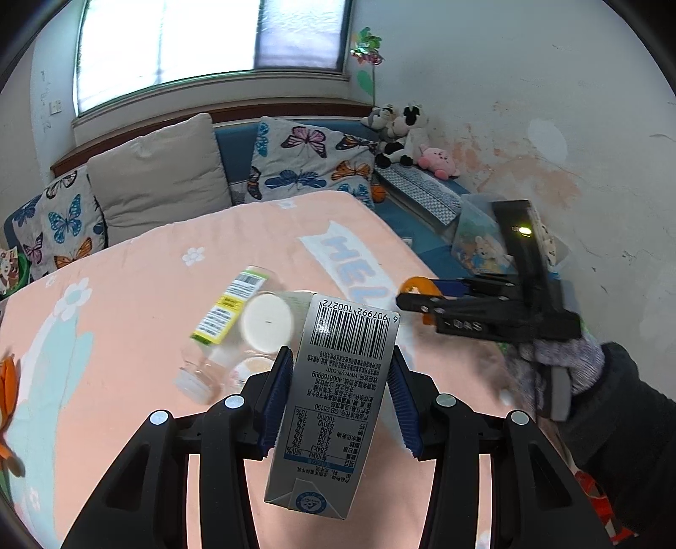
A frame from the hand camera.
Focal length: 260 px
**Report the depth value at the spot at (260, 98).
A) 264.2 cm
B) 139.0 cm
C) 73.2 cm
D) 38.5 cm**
B) 139.0 cm

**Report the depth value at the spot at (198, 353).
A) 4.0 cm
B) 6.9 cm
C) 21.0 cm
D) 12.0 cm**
C) 21.0 cm

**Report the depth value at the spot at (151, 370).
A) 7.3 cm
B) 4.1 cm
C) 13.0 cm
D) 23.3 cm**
D) 23.3 cm

